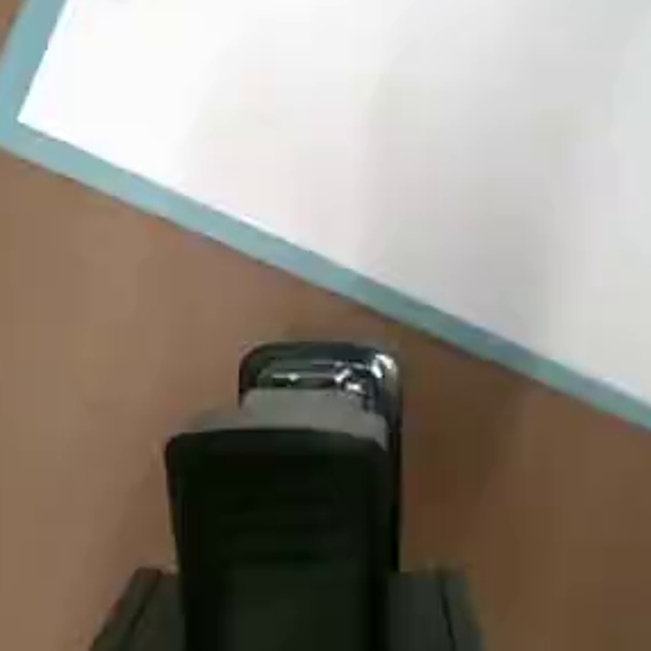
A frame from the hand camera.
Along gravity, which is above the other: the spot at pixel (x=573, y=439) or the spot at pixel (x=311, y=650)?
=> The spot at pixel (x=311, y=650).
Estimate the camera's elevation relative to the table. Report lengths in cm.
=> 29.0 centimetres.
